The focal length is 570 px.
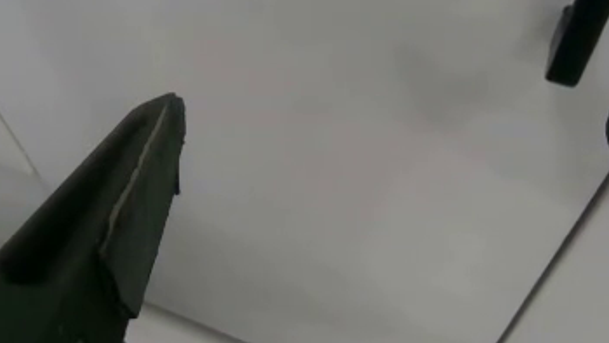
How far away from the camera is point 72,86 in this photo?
367mm

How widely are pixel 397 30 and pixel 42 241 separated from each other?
17.5 centimetres

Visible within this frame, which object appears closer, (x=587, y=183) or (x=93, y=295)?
(x=93, y=295)

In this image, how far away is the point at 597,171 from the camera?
9.19 inches

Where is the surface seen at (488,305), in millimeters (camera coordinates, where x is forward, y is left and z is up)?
(344, -113, -81)

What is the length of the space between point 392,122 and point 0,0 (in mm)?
232

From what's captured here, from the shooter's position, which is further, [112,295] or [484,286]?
[484,286]

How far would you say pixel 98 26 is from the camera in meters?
0.31

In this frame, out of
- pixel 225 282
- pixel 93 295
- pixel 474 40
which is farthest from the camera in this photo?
pixel 225 282

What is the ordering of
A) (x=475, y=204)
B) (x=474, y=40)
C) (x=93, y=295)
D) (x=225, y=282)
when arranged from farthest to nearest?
(x=225, y=282), (x=475, y=204), (x=474, y=40), (x=93, y=295)

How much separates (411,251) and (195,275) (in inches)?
8.59

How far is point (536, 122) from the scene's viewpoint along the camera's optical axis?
23.0 cm

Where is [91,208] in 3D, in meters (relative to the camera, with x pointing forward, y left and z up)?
(0.094, 0.033, -0.006)

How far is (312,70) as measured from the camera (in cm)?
26.8

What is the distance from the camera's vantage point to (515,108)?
0.23 metres

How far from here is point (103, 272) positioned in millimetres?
90

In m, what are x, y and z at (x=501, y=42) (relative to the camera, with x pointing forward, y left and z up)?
(0.210, -0.076, 0.049)

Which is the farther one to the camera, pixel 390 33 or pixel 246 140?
pixel 246 140

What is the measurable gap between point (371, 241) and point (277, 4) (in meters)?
0.16

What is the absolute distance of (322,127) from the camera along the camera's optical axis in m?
0.29

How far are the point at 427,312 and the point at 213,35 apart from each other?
0.23 metres

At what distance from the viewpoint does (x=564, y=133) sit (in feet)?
0.74

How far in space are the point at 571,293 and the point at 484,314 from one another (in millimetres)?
63
